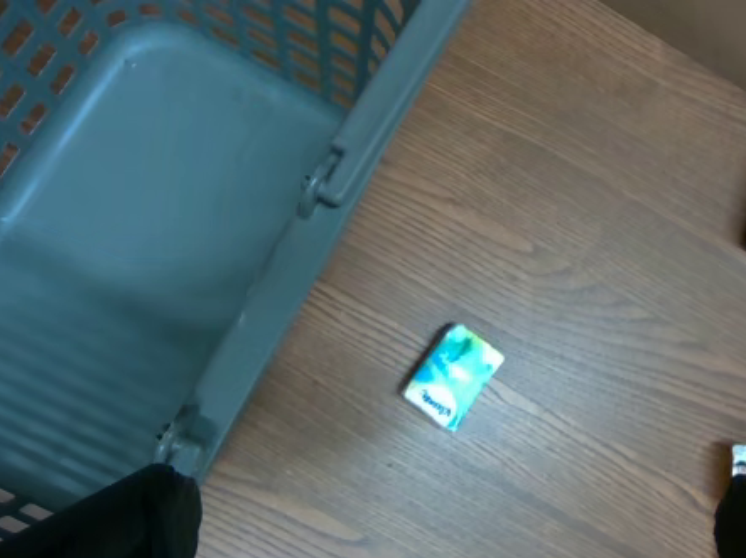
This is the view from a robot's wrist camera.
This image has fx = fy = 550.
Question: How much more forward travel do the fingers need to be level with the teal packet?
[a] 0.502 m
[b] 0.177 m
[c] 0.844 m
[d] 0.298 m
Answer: d

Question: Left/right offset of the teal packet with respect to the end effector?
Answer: Right: 0.005 m.

